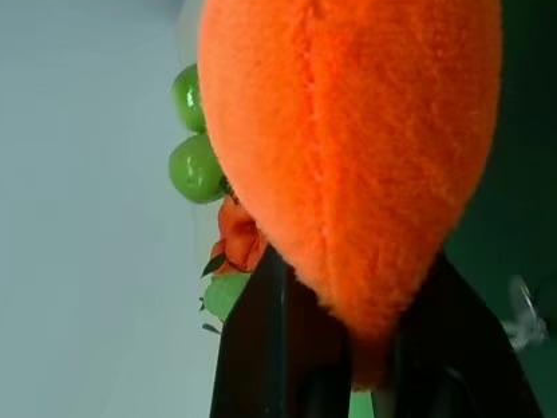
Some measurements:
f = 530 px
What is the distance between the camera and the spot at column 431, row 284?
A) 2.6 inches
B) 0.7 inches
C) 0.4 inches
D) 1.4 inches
A) 2.6 inches
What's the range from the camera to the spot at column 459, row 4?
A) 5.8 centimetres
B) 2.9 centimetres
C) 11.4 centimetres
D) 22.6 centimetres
A) 5.8 centimetres
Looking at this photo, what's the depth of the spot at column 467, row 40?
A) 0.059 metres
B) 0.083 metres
A) 0.059 metres
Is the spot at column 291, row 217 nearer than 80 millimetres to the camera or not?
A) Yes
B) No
A) Yes
